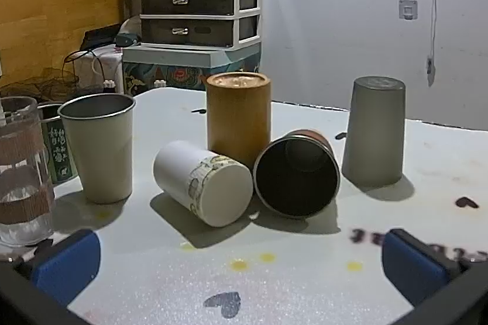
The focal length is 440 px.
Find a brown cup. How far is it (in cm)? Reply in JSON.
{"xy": [297, 173], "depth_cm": 41.6}
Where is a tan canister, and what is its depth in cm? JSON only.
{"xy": [239, 117], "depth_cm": 44.8}
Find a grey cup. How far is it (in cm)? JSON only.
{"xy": [373, 132], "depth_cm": 47.1}
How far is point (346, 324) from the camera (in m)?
0.288
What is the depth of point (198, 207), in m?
0.391
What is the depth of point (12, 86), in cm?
105.6
